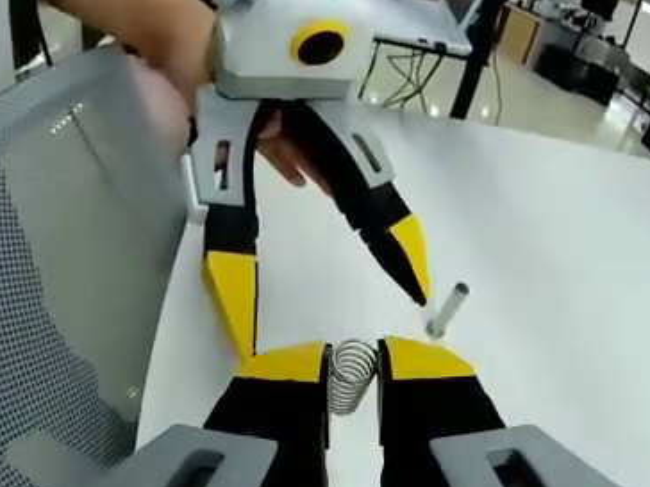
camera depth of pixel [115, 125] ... 26.1 centimeters.
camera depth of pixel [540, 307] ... 32.9 centimeters.
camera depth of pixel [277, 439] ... 6.9 centimeters.
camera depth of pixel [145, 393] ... 22.3 centimeters.
